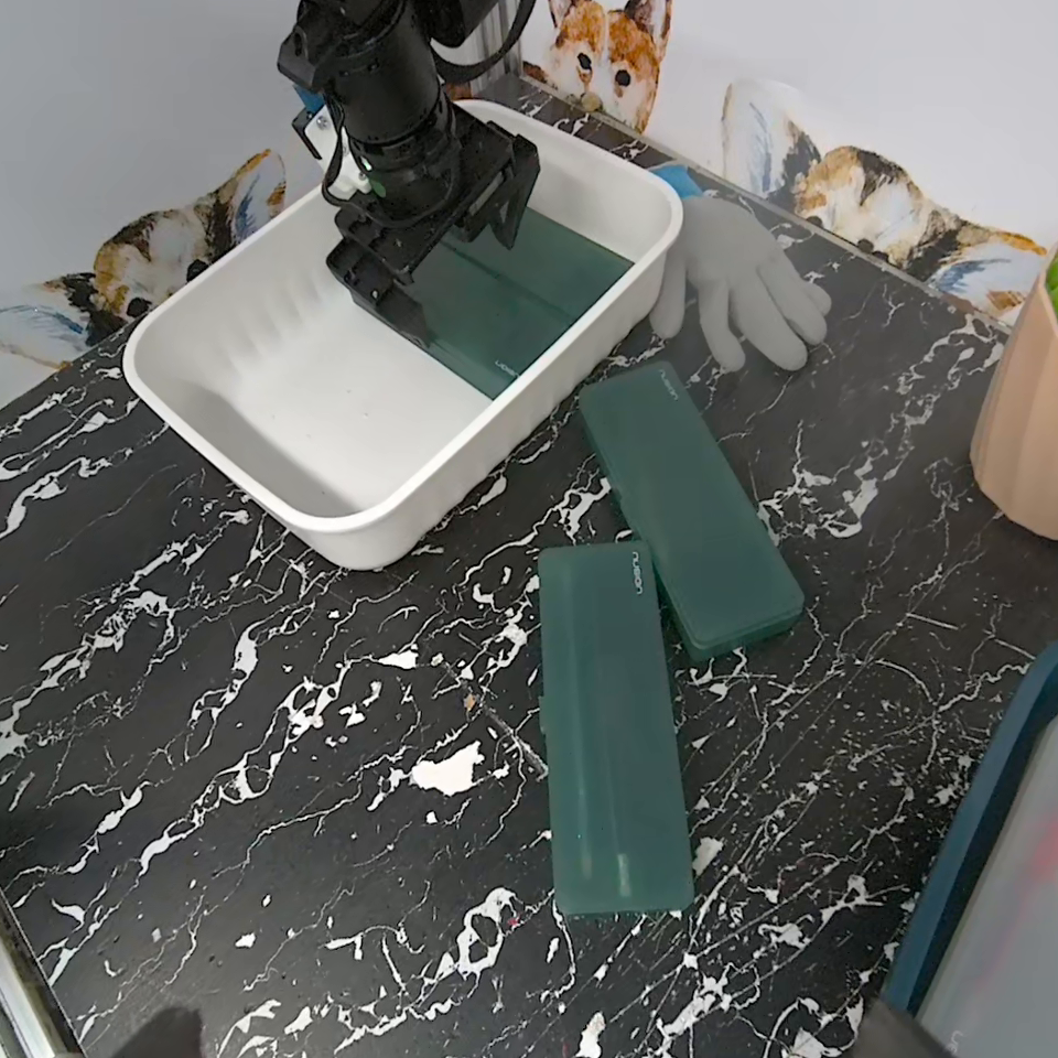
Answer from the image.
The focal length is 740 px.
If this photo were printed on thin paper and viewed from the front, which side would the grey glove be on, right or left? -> Right.
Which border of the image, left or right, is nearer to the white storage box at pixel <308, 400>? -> Left.
